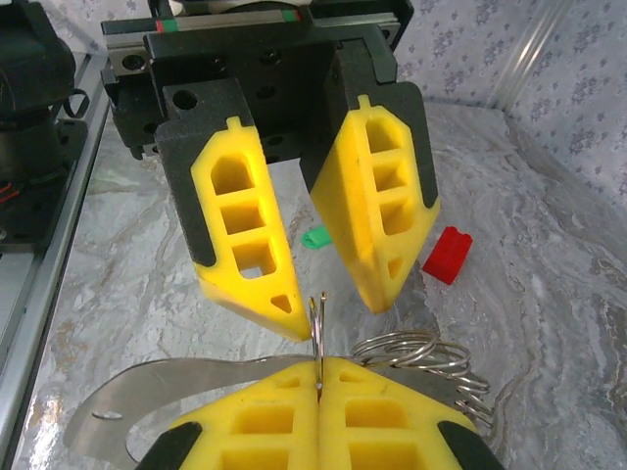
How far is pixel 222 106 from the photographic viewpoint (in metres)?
0.10

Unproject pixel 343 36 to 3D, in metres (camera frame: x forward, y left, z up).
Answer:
(0.117, -0.009, 0.061)

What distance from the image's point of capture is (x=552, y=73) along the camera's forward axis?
0.70 meters

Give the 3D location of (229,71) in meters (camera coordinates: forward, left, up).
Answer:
(0.111, 0.025, 0.048)

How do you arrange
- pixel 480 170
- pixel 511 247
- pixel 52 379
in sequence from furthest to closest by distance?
pixel 480 170 > pixel 511 247 > pixel 52 379

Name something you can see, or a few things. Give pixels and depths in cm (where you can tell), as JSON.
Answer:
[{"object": "green key", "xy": [315, 236], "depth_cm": 38.5}, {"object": "thin split ring", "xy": [318, 324]}]

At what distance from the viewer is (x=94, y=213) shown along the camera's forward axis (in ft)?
1.15

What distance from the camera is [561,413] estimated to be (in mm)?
301

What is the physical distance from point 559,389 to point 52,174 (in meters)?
0.49

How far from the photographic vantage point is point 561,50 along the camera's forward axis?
0.69m

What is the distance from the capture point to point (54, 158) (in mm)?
347

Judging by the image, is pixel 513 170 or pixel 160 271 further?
pixel 513 170

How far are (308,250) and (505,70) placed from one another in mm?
651

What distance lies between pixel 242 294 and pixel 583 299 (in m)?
0.44

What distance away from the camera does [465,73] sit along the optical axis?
754 mm

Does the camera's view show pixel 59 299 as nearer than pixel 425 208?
No

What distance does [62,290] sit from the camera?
0.29 metres

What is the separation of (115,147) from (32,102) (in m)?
0.14
